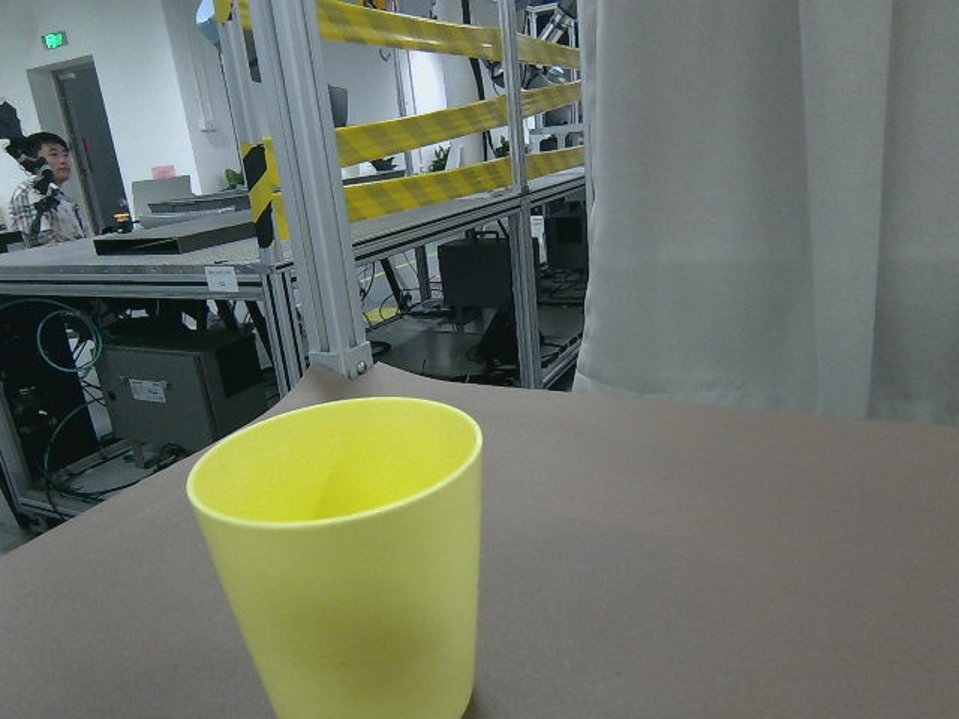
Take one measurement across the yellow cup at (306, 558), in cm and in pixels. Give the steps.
Actual size ≈ 6.9 cm
Opposite edges: (213, 558), (478, 558)
Size in the image = 478 − 213 = 265 px
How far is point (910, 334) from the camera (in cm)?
87.8
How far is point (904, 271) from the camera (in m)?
0.858
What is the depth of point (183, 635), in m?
0.266
